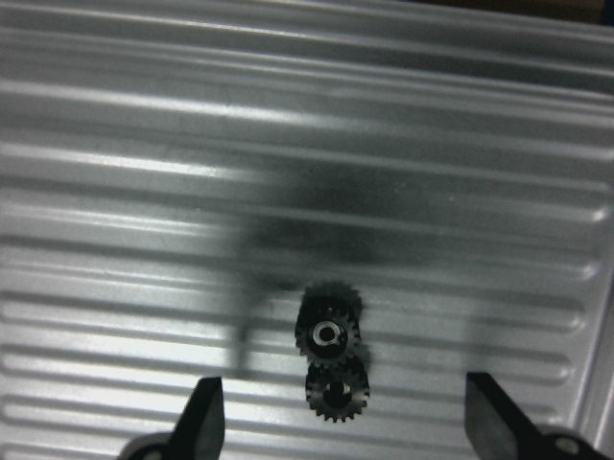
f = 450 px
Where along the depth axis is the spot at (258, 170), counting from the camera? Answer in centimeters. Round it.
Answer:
15 cm from the camera.
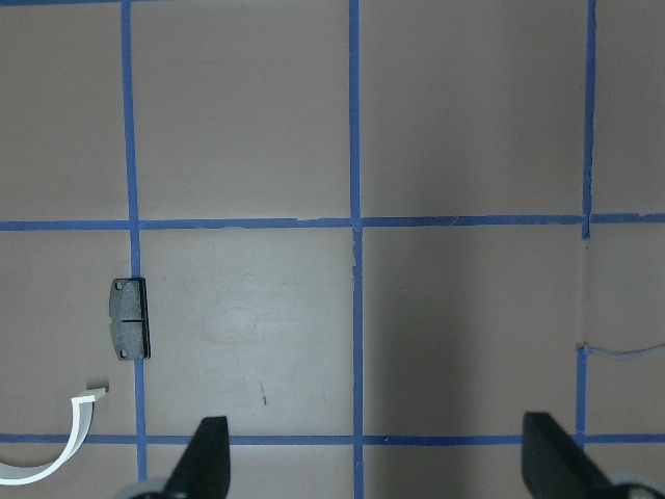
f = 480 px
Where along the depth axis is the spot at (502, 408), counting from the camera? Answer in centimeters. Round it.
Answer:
53 cm from the camera.
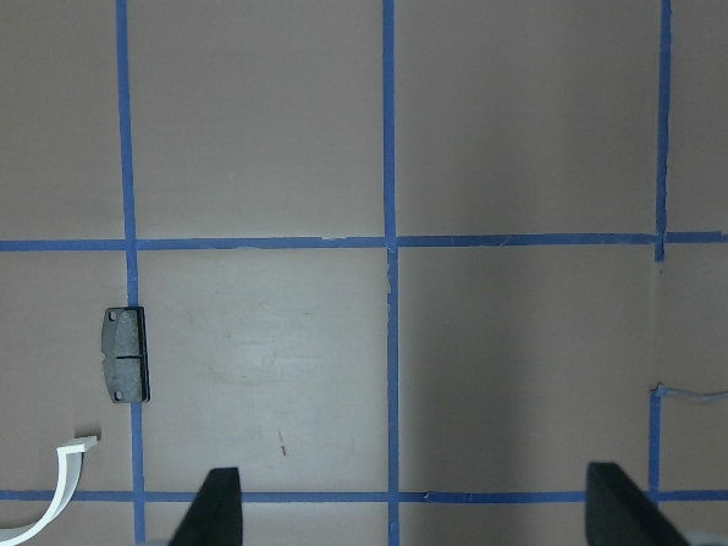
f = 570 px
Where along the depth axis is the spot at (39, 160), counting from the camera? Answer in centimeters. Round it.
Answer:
52 cm from the camera.
